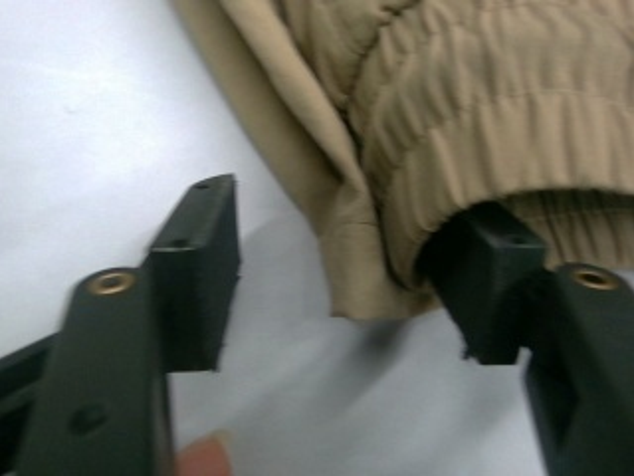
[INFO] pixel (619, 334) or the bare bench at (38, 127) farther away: bare bench at (38, 127)
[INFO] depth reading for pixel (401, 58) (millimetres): 95
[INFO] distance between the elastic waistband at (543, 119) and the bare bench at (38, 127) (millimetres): 124
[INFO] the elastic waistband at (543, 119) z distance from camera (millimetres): 85
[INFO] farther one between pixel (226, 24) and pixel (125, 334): pixel (226, 24)
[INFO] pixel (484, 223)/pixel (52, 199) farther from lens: pixel (52, 199)
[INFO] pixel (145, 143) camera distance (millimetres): 118
